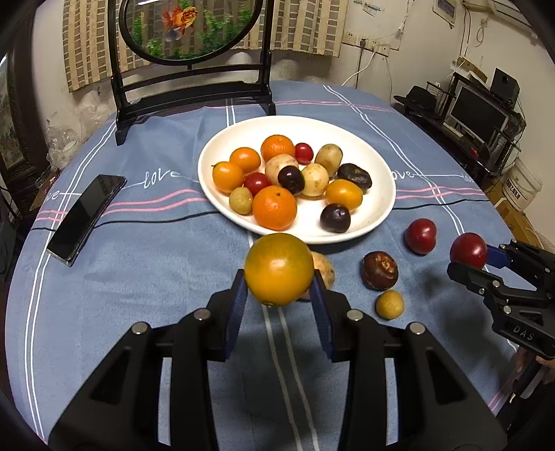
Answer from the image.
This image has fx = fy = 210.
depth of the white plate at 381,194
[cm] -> Looks like 24.7 cm.
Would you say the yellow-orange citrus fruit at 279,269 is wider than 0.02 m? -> yep
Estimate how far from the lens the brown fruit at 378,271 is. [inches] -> Somewhere near 6.9 in.
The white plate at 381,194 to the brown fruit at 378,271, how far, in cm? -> Roughly 11.4 cm in a straight line.
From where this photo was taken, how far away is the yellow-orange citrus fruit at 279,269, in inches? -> It's roughly 3.8 in from the lens.
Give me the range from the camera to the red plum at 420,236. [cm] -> 19.9 cm.
